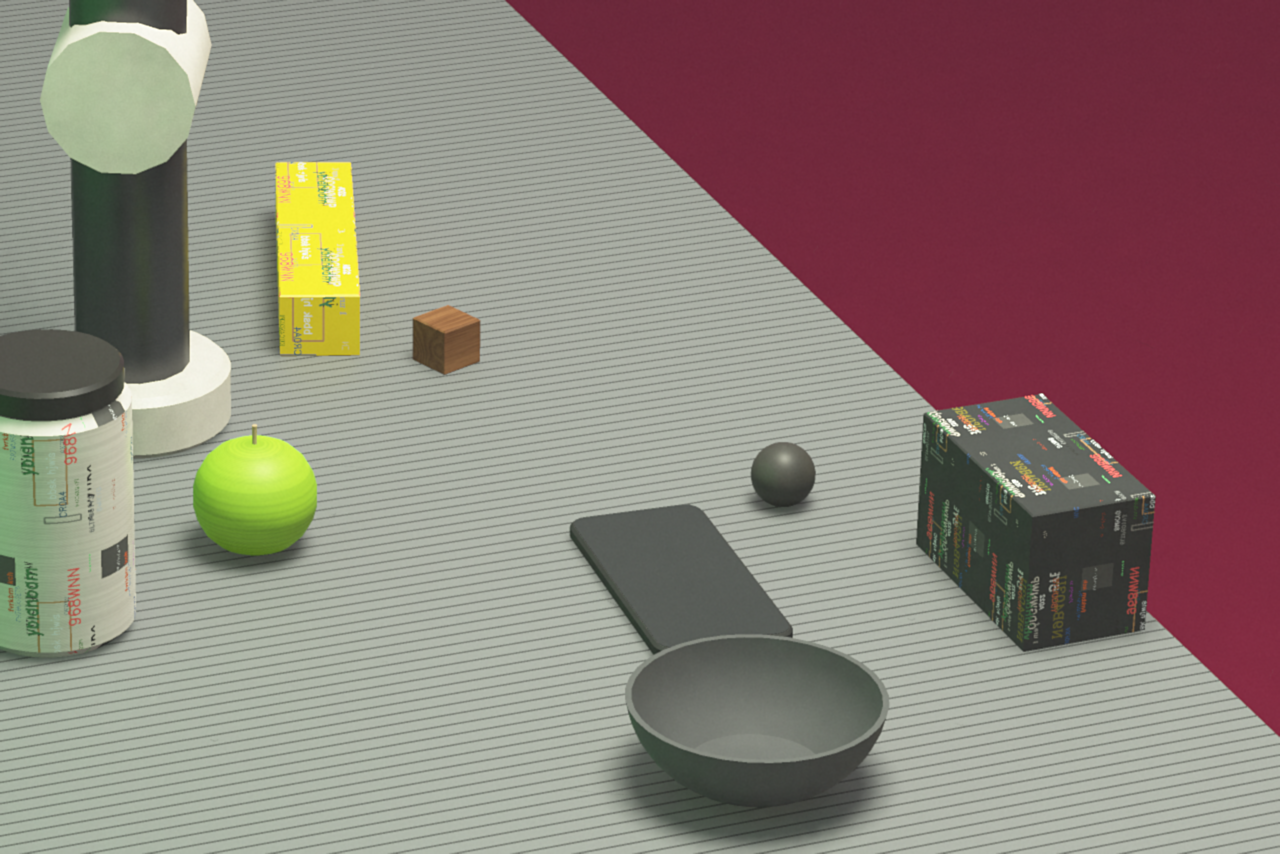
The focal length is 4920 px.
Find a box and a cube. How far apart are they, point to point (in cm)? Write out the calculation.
Box: pixel (317, 260), depth ~ 273.1 cm
Cube: pixel (446, 339), depth ~ 267.8 cm
Gap in the image plane ~ 8.6 cm
Depth gap = 273.1 - 267.8 = 5.3 cm
Straight-line distance = sqrt(gap in the image plane**2 + depth gap**2) = sqrt(8.6**2 + 5.3**2) = 10.1 cm
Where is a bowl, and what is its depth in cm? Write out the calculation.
Position in the image: (756, 716)
Edges: (630, 720), (884, 720)
Size in pixels = 884 - 630 = 254 px
True size ~ 12.1 cm
Distance = focal length * true size / size in pixels = 4920 * 12.1 / 254 = 234.4 cm
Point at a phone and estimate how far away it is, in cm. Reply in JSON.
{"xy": [675, 576], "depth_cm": 246.3}
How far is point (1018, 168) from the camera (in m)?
5.055
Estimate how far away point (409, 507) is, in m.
2.542
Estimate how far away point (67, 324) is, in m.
2.734
